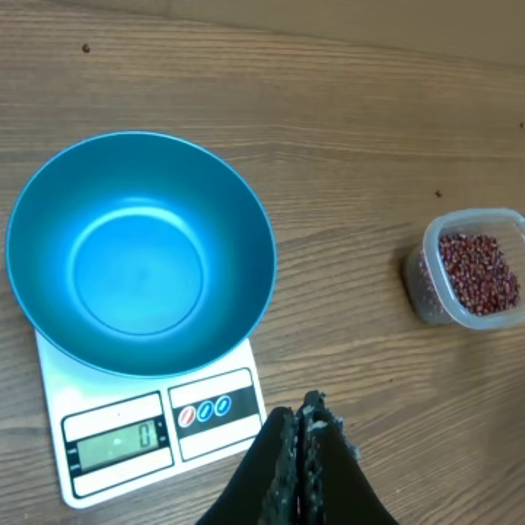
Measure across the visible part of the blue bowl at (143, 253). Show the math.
Real span ≈ 16.6 cm
Edges: (6, 253), (276, 253)
Span in the image = 276 - 6 = 270 px
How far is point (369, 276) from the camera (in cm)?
50.0
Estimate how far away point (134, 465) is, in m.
0.33
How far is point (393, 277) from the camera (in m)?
0.51
